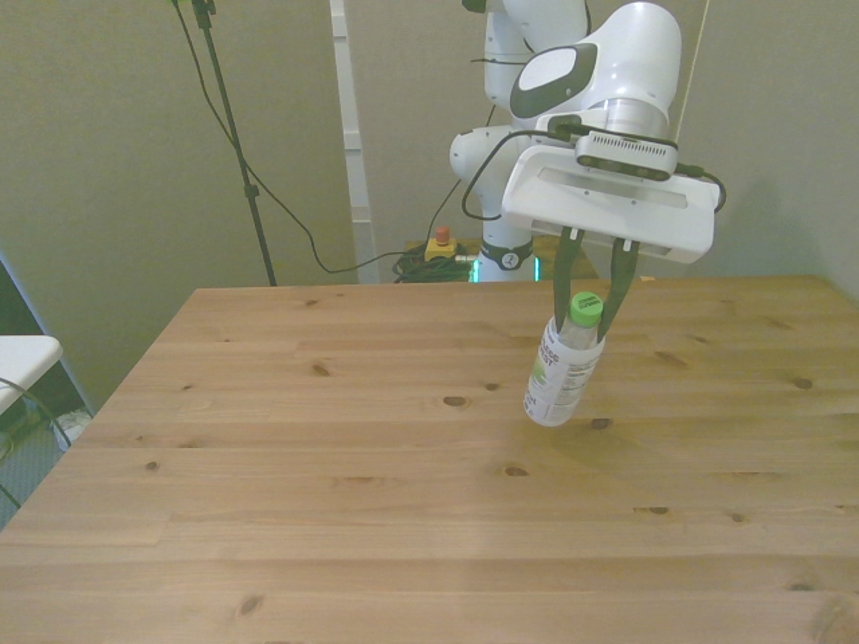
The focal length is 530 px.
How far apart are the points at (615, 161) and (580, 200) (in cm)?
4.7
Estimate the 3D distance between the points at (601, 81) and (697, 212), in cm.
16.2
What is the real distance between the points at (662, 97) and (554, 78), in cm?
10.7
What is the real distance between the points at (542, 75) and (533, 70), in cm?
1.9
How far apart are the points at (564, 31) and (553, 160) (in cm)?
29.0
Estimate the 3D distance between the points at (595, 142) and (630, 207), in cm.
7.0
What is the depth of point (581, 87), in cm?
53.4
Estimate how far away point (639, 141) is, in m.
0.489
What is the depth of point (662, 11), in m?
0.525
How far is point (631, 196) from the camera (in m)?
0.502
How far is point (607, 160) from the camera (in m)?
0.501
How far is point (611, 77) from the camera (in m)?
0.518
